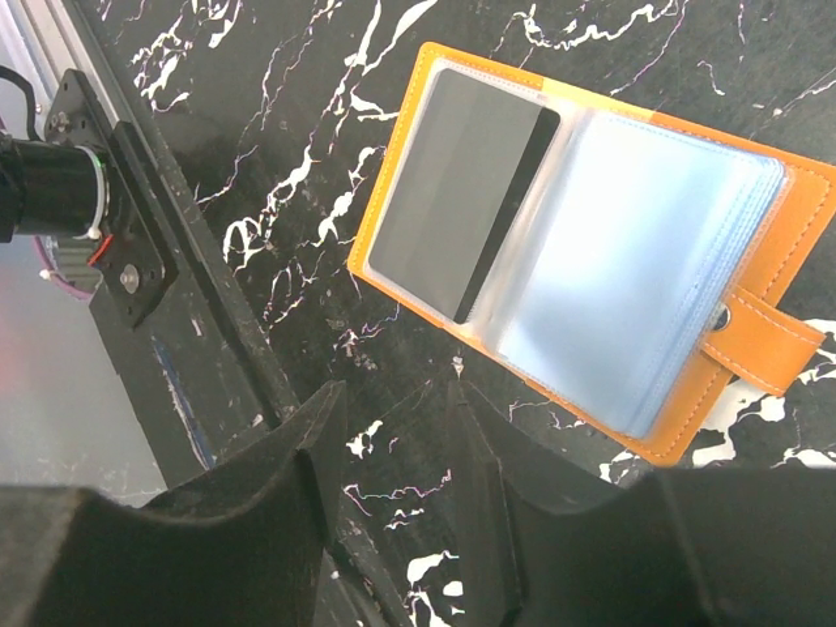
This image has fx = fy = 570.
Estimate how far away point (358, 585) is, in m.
0.289
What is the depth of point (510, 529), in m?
0.075
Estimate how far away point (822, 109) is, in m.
0.159
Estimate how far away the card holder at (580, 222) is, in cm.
20.5
